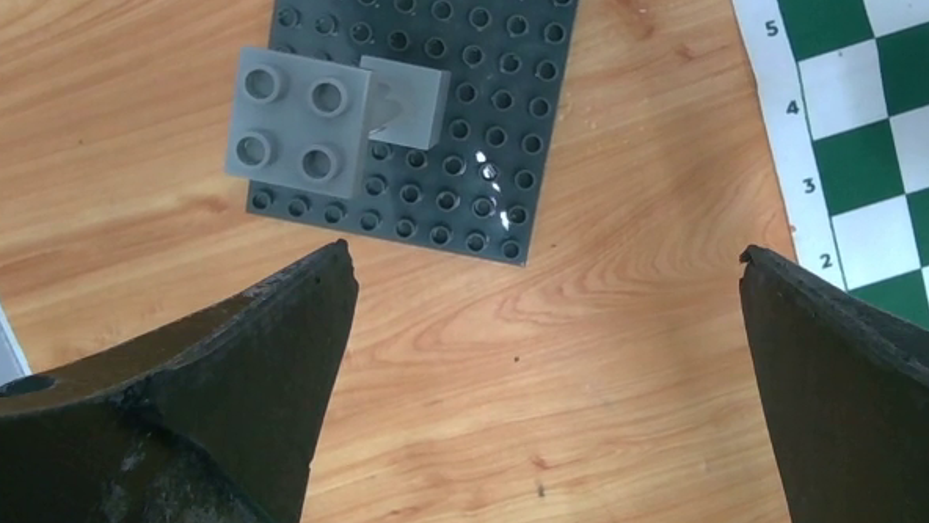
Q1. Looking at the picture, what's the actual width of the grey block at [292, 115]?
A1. Approximately 3.2 cm

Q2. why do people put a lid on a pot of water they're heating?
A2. It keeps the heat in so the water boils sooner.

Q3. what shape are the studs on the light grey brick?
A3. round, with hollow centres

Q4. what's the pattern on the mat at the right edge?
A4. green and white checks

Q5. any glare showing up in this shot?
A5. yes, small bright spots on the studded base

